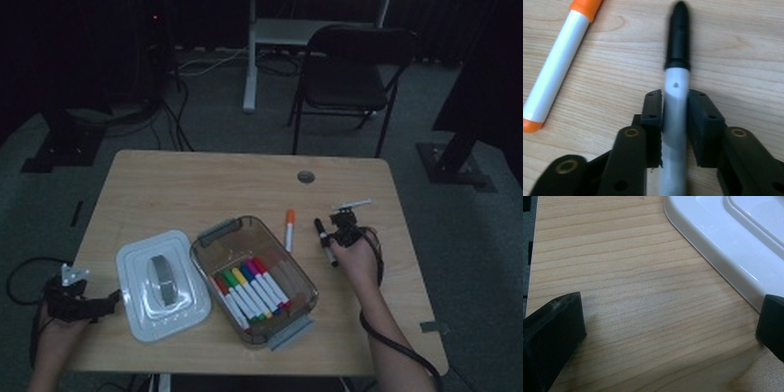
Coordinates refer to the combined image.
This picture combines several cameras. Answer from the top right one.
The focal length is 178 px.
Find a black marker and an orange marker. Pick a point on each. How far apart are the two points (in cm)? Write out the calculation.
Black marker: pixel (676, 101), depth ≈ 9.0 cm
Orange marker: pixel (558, 69), depth ≈ 12.0 cm
Offset across the image ≈ 8.0 cm
Depth offset = 12.0 - 9.0 = 3.0 cm
Straight-line distance = √(offset across the image² + depth offset²) = √(8.0² + 3.0²) = 8.5 cm
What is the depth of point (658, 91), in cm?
9.5
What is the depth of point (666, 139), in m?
0.09
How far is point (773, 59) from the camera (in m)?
0.11
